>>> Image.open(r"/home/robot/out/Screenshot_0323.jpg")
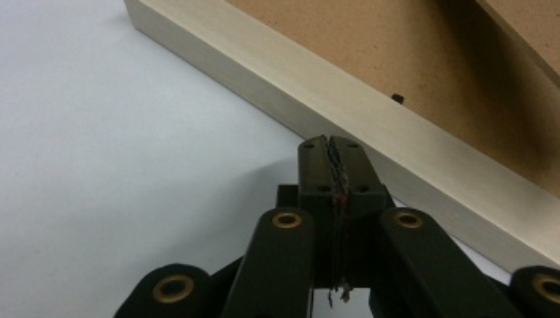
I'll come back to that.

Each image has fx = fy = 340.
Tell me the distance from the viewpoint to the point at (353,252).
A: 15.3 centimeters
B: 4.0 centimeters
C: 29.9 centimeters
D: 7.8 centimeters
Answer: D
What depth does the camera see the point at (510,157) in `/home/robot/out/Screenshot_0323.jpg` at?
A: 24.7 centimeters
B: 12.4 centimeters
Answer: B
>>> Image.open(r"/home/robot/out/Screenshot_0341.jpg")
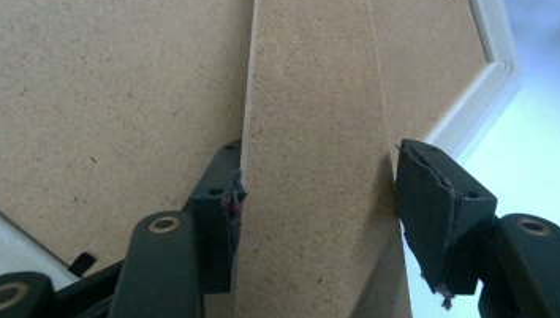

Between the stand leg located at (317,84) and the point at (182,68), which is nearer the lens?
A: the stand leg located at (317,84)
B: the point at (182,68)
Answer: A
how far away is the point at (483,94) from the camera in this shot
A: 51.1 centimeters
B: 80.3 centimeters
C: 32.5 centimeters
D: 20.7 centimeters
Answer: D
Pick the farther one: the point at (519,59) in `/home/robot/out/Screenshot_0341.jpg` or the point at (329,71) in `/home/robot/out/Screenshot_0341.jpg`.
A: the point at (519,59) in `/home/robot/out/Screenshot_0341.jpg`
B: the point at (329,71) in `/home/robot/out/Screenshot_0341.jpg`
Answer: A
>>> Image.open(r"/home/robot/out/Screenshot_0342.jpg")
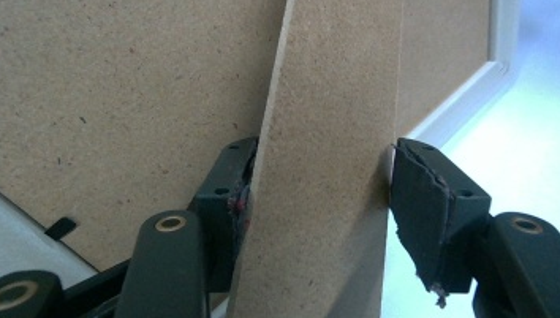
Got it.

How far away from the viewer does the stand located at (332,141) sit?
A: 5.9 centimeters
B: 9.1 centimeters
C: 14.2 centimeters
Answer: B
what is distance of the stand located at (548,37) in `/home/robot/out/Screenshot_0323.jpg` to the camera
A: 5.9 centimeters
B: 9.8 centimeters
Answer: B
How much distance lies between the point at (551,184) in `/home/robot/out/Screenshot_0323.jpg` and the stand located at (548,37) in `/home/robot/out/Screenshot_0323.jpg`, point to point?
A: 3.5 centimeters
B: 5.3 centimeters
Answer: B
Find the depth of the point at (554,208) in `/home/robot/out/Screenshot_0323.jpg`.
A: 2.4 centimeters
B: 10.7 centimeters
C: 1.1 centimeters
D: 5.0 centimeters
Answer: B
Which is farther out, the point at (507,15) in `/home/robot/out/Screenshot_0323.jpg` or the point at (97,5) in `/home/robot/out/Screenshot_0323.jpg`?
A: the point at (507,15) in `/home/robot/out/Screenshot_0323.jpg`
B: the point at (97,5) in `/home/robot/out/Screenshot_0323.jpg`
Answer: B
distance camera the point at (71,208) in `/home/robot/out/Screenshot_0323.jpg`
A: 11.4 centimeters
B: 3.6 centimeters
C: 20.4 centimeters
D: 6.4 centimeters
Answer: A
